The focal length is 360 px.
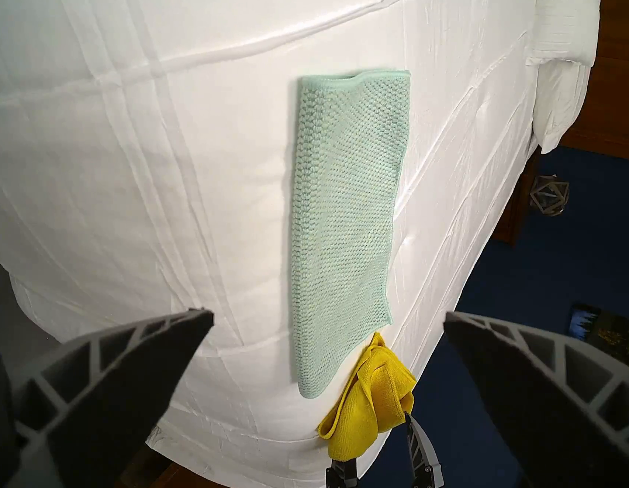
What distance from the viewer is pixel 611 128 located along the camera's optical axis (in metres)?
1.671

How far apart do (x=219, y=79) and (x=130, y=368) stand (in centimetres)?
14.1

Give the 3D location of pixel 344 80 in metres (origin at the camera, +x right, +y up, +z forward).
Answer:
(0.019, 0.103, 0.218)

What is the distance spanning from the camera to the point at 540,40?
942 mm

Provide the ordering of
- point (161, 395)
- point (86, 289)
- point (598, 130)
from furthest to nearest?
point (598, 130)
point (86, 289)
point (161, 395)

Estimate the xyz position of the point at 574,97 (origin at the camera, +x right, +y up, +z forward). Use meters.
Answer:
(0.976, 0.540, 1.176)

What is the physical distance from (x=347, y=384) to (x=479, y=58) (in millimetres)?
567

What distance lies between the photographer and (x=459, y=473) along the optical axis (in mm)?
1329

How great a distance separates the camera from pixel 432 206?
54.6 cm

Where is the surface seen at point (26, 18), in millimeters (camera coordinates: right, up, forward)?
(-123, 93, 124)

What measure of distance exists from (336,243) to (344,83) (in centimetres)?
12.1

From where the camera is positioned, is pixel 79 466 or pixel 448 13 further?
pixel 448 13

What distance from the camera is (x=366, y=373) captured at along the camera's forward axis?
16.65 inches

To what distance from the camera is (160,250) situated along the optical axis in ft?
0.702

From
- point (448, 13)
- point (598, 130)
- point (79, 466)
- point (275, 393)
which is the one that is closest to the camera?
point (79, 466)

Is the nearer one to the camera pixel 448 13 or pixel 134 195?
pixel 134 195

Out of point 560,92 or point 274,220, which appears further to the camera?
point 560,92

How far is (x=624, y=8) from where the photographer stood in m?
1.286

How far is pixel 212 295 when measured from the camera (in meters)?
0.240

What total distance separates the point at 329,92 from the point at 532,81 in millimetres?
1234

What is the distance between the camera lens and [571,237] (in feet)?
6.614

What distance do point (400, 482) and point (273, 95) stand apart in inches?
63.31

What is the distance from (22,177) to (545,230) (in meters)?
2.511
